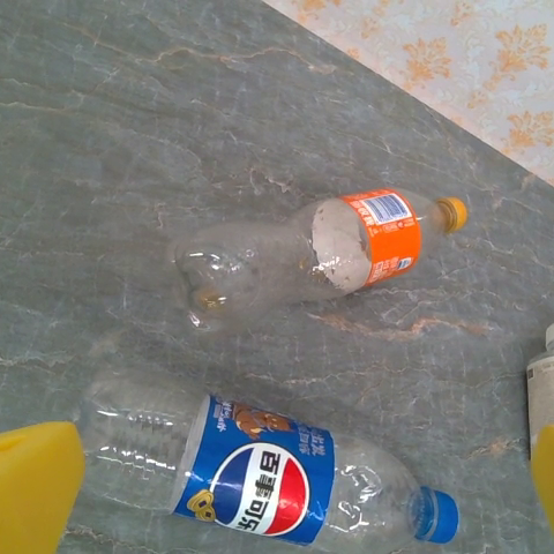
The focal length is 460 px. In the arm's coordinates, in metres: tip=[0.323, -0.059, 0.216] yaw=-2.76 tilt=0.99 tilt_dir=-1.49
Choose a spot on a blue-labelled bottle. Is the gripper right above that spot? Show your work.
Blue-labelled bottle: pixel (261, 479)
Spot straight below the gripper: (179, 483)
Offset right in the picture ≈ 0.041 m
Offset up in the picture ≈ 0.003 m
Picture right, in the arm's axes = (cos(yaw), sin(yaw)) = (cos(-2.76), sin(-2.76)) = (-0.928, -0.372)
Picture up, in the arm's axes = (-sin(yaw), cos(yaw)) = (0.372, -0.928)
Move = offset right × picture right + offset up × picture up = 0.041 × (-0.928, -0.372) + 0.003 × (0.372, -0.928) = (-0.037, -0.018) m
New position = tip + move = (0.323, -0.059) + (-0.037, -0.018) = (0.286, -0.077) m
Distance to move = √((-0.037)² + (-0.018)²) = 0.041 m
Lined up (within 0.02 m)? 0.041 ≥ 0.02, so no
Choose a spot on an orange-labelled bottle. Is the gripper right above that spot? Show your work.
Orange-labelled bottle: pixel (319, 248)
Spot straight below the gripper: (179, 483)
Offset right in the picture ≈ 0.072 m
Offset up in the picture ≈ 0.142 m
Picture right, in the arm's axes = (cos(yaw), sin(yaw)) = (cos(-2.76), sin(-2.76)) = (-0.928, -0.372)
Picture up, in the arm's axes = (-sin(yaw), cos(yaw)) = (0.372, -0.928)
Move = offset right × picture right + offset up × picture up = 0.072 × (-0.928, -0.372) + 0.142 × (0.372, -0.928) = (-0.014, -0.159) m
New position = tip + move = (0.323, -0.059) + (-0.014, -0.159) = (0.309, -0.218) m
Distance to move = √((-0.014)² + (-0.159)²) = 0.160 m
Lined up (within 0.02 m)? 0.160 ≥ 0.02, so no
